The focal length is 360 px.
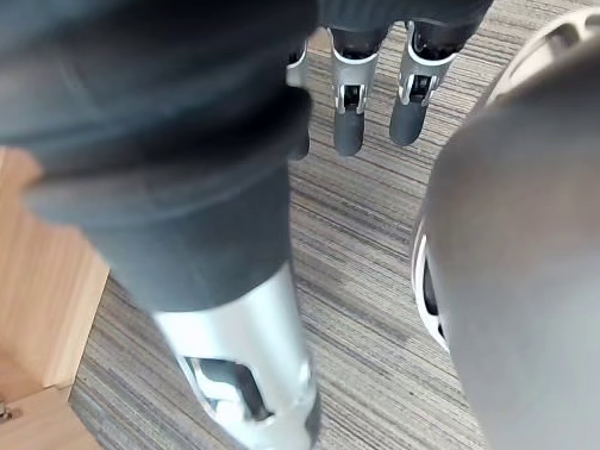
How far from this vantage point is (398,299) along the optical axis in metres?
0.579

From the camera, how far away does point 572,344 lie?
0.250 feet

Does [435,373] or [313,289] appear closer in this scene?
[435,373]

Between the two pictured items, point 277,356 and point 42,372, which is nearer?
point 277,356

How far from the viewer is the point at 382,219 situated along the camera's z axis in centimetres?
59.0

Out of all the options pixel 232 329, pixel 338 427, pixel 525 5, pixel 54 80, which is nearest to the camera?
pixel 54 80

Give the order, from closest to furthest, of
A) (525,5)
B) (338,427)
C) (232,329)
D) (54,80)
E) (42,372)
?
1. (54,80)
2. (232,329)
3. (525,5)
4. (338,427)
5. (42,372)

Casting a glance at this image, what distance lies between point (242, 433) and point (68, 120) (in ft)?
0.220

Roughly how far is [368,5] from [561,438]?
0.106m

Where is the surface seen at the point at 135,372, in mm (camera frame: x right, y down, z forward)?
(-372, 333, 813)

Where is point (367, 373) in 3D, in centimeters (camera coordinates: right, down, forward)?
(11.3, 25.0, 59.9)

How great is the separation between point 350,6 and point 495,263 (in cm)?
6.8

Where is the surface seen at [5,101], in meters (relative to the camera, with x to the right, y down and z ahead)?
(-0.033, -0.014, 0.041)

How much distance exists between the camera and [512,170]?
8.6 centimetres

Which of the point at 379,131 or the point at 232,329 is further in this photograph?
the point at 379,131

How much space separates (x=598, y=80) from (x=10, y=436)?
988mm

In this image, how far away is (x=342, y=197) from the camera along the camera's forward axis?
2.029 feet

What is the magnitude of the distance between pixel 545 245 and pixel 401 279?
0.517 meters

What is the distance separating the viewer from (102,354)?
85.4 centimetres

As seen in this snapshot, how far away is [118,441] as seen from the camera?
32.71 inches

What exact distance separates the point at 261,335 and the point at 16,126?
0.046 metres

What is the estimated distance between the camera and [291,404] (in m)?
0.078

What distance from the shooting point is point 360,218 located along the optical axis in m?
0.605
